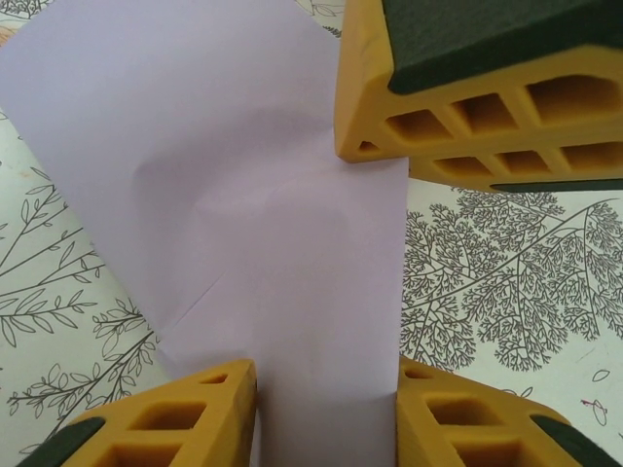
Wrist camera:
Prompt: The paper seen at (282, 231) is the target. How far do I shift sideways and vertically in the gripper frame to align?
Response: 0.3 inches left, 1.2 inches up

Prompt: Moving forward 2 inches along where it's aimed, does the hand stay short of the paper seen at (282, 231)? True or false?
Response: false

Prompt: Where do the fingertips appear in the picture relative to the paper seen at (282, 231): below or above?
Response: below

